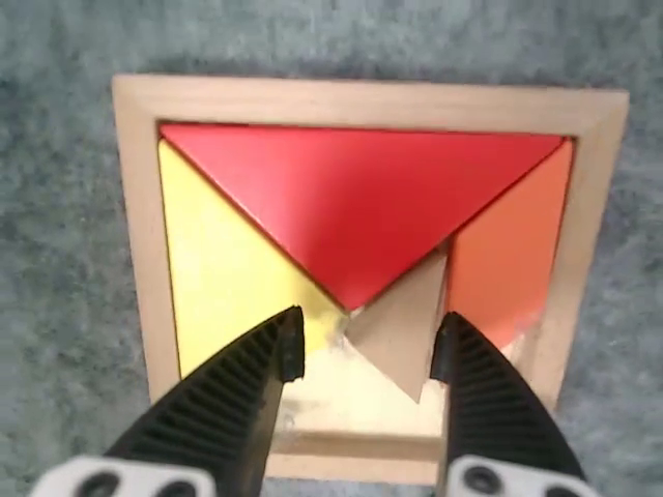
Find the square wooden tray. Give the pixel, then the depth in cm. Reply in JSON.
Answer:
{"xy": [352, 99], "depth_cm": 11.0}

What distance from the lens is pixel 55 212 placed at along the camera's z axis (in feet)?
0.434

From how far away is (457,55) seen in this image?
0.115m

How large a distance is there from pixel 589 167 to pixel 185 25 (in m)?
0.104

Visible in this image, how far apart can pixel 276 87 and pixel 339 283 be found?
0.051 metres

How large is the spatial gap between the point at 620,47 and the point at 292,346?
107mm

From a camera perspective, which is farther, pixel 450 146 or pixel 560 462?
pixel 450 146

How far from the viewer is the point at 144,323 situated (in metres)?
0.133

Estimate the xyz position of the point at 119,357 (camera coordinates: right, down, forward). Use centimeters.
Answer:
(-7.0, 3.4, 14.8)

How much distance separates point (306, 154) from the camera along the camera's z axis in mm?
113

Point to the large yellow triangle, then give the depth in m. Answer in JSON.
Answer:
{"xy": [223, 269], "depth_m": 0.126}

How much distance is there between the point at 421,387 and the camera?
0.443 ft

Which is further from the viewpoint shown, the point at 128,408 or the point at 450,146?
the point at 128,408

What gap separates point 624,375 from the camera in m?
0.144

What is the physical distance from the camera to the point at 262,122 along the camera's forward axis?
0.368ft

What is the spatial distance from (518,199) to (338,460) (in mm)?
97

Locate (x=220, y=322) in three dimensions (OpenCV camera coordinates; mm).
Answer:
(-34, 21, 132)

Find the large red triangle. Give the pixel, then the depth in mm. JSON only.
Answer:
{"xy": [357, 197], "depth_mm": 116}

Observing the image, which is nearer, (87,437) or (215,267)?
(215,267)

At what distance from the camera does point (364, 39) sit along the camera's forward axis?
114 mm
